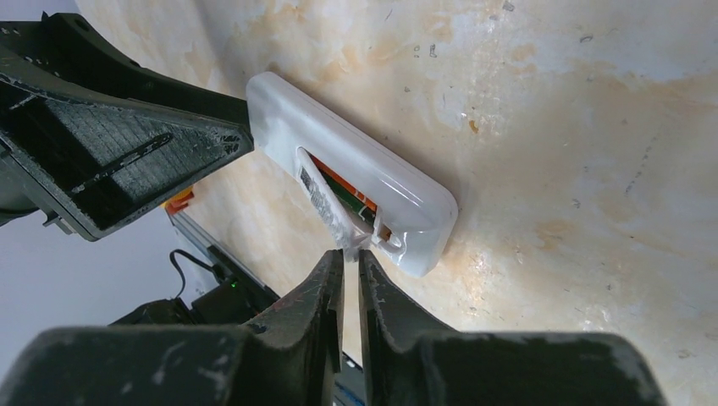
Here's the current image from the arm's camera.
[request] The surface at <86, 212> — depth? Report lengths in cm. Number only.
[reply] 16.6
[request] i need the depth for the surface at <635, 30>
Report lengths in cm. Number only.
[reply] 8.2
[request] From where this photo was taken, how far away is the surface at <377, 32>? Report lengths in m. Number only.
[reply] 0.136
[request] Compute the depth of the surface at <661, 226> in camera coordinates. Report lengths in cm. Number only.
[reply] 9.7
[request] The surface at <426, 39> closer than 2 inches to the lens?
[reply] No
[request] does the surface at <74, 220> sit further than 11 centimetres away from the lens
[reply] Yes
